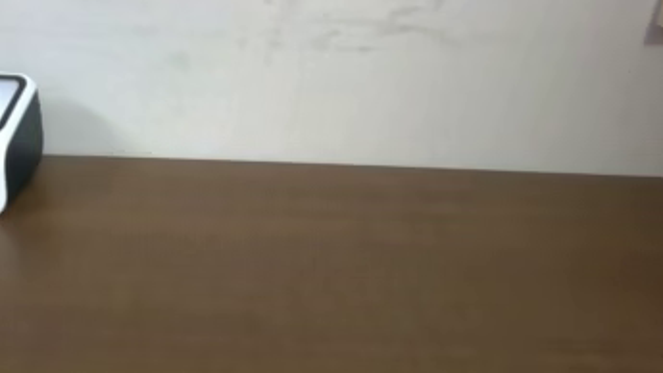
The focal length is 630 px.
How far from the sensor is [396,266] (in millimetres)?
478

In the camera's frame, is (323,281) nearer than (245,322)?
No

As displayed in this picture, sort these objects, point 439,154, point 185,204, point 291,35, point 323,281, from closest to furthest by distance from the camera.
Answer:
1. point 323,281
2. point 185,204
3. point 291,35
4. point 439,154

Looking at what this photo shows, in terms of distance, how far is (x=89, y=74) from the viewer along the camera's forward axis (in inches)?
22.98

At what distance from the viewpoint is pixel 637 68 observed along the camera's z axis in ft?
2.071

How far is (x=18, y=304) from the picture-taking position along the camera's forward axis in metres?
0.383

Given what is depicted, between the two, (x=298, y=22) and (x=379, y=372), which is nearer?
(x=379, y=372)

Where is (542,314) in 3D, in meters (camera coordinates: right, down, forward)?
(0.139, 0.087, 0.441)

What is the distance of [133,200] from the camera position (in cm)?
53.1

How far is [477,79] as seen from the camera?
0.623 metres

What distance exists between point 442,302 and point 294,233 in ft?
0.432

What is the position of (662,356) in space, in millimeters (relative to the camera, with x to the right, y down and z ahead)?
(201, 106, 414)

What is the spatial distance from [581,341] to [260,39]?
0.364 meters

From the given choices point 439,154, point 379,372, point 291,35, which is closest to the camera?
point 379,372

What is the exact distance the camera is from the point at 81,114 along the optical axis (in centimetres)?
60.0

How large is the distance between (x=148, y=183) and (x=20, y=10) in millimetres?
201

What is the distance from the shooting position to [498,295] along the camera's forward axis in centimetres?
45.7

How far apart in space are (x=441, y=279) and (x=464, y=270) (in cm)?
2.5

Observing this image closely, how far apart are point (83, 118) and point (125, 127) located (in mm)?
43

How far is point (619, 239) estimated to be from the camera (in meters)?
0.553

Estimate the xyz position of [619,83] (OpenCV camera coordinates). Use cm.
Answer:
(26.2, -9.3, 63.6)

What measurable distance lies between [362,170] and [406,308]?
0.231 m

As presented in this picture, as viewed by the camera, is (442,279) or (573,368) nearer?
(573,368)
